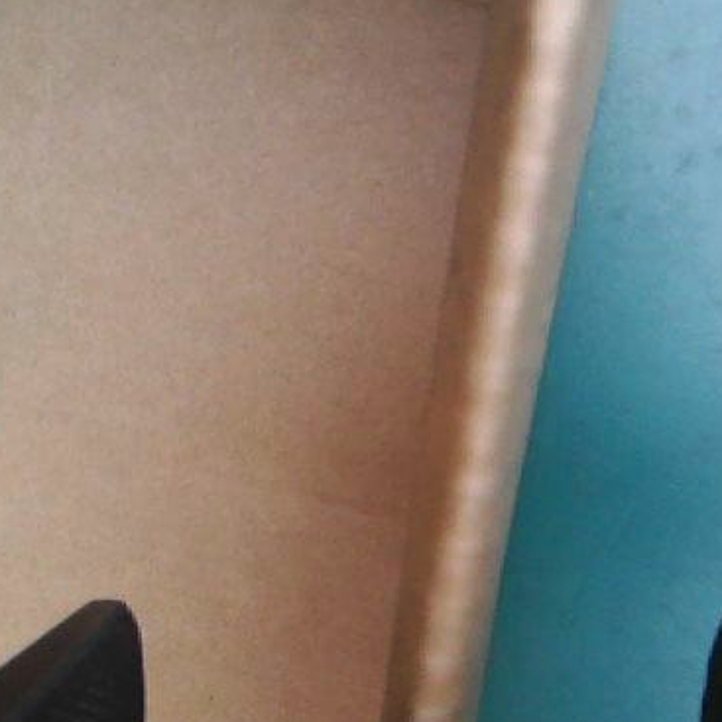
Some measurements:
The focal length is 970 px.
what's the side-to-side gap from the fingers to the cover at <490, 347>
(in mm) Looks like 12 millimeters to the right.
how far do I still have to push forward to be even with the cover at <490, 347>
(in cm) Roughly 6.4 centimeters.
